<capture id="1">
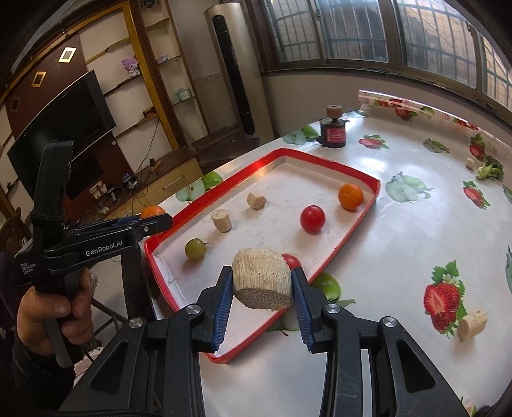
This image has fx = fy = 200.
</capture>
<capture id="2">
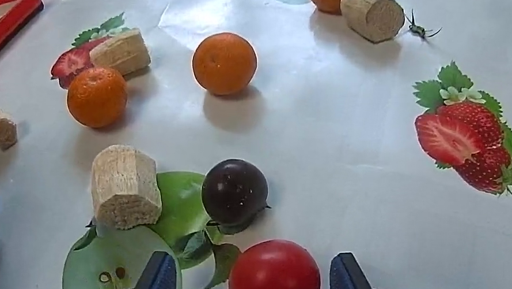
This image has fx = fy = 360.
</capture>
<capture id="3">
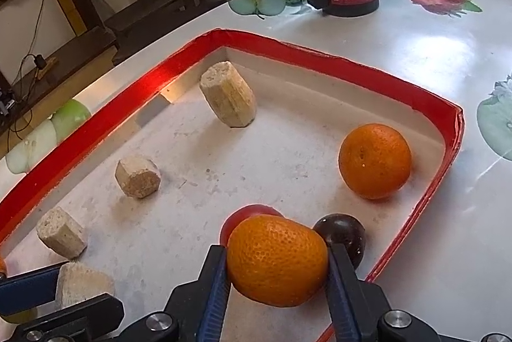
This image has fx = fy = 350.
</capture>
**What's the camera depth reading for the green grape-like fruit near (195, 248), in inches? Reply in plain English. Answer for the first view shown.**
9.3 inches, roughly.

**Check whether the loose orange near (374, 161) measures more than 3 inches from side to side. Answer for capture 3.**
nope

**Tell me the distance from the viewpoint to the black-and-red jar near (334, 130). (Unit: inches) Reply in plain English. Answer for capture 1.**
It's about 14.3 inches away.

